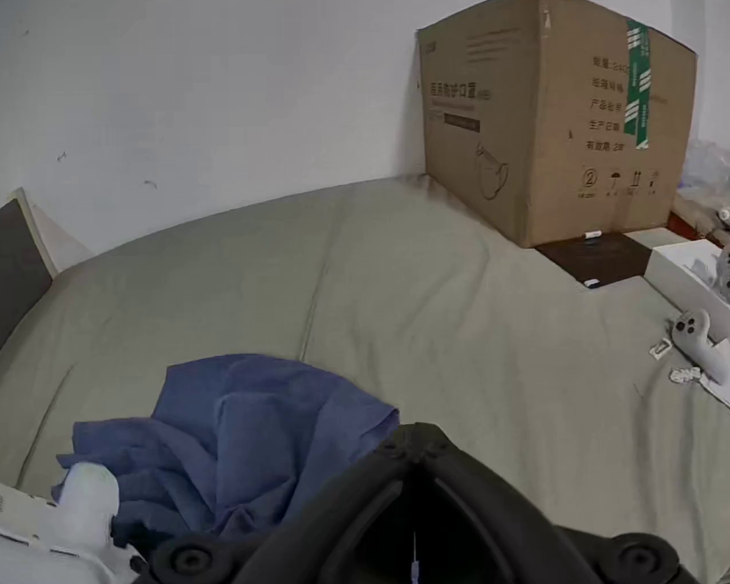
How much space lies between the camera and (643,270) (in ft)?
1.502

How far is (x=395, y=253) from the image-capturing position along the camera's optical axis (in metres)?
0.601

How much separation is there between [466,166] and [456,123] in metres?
0.121

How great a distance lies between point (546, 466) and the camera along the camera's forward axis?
24.2cm

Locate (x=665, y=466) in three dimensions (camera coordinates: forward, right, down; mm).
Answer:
(194, 293, 179)

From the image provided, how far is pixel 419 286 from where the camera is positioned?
50.5 centimetres

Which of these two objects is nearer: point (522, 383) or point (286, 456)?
point (286, 456)

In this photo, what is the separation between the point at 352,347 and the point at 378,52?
90.6 cm

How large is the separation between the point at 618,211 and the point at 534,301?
38.8 cm

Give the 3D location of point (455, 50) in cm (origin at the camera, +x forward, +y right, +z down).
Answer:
(62.3, 19.7, -58.9)

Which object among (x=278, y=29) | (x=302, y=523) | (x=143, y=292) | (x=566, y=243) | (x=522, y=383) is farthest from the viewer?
(x=278, y=29)

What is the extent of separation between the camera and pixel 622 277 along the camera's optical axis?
0.449 m

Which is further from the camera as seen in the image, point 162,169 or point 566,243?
point 162,169

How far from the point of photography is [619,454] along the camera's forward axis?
225mm

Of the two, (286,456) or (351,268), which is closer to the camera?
(286,456)

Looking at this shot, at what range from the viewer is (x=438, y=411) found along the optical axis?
31.7 centimetres

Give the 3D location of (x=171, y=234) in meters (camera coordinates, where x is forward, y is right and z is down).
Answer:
(0.907, -0.615, -0.179)

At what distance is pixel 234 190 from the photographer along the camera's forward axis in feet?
3.229

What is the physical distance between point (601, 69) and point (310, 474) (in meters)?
0.738

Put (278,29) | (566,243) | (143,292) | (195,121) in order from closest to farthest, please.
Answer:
1. (566,243)
2. (143,292)
3. (278,29)
4. (195,121)

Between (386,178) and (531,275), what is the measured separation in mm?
664

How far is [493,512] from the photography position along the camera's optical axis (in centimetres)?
5.7

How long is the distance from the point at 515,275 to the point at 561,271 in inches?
3.56
